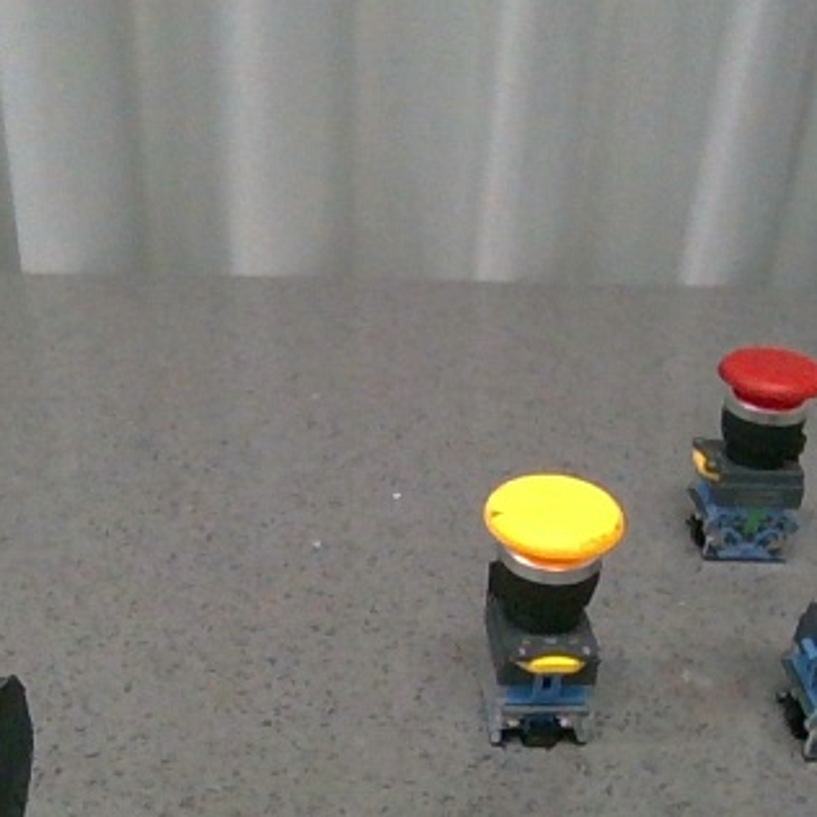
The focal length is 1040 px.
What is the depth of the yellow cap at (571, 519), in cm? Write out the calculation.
True size ≈ 3.8 cm
Edge pixels: (484, 519), (624, 519)
Apparent size = 624 - 484 = 140 px
Distance = focal length * true size / apparent size = 1040 * 3.8 / 140 = 28.2 cm
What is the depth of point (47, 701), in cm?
32.6
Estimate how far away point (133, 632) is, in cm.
35.9
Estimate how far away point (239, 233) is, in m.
0.686
